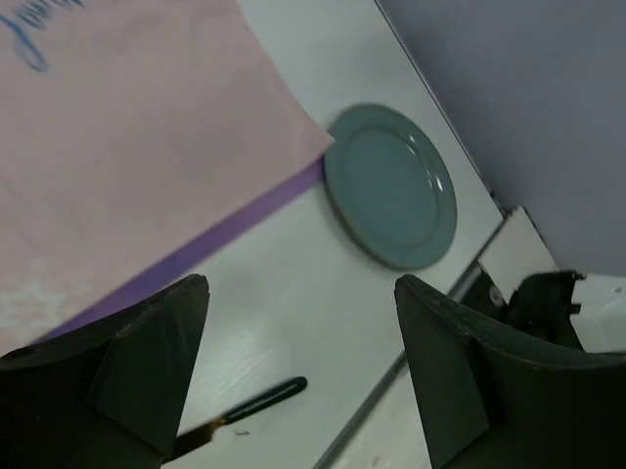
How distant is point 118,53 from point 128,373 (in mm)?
338

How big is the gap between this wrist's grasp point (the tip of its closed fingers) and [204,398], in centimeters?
20.7

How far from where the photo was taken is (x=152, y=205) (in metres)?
0.32

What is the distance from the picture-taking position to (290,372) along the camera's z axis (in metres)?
0.35

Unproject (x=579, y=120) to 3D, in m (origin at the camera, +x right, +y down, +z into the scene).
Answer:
(0.385, -0.175, 0.553)

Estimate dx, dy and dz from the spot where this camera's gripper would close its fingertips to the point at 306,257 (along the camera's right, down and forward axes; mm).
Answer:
(-3, 2, 245)

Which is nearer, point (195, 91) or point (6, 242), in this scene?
point (6, 242)

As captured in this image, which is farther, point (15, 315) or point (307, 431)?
point (307, 431)

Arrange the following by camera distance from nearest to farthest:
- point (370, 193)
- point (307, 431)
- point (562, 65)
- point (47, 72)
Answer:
point (47, 72)
point (307, 431)
point (370, 193)
point (562, 65)

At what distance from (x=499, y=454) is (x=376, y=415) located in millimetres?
343

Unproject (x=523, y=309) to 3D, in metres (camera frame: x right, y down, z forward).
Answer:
(0.219, 0.073, 0.400)

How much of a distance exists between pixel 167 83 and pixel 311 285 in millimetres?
236

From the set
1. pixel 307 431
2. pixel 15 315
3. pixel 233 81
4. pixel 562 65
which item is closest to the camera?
pixel 15 315

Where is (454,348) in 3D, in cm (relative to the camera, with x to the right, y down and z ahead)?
(3.3, 2.6, 9.1)

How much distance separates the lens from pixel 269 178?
0.39 metres

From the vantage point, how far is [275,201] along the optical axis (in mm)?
389

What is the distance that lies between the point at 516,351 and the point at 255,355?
28.9cm

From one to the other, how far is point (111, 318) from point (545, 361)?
0.10 metres

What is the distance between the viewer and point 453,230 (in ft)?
1.71

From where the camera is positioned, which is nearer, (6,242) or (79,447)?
(79,447)

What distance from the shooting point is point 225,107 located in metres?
0.38

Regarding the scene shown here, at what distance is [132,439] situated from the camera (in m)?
0.09

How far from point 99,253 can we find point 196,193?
0.310ft

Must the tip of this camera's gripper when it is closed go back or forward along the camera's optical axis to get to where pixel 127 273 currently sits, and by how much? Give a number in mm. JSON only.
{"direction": "forward", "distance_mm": 143}

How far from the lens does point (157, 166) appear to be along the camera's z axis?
0.33m

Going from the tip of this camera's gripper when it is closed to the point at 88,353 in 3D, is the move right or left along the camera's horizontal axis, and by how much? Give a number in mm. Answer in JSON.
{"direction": "left", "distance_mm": 40}

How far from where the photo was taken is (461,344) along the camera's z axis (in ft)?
0.28
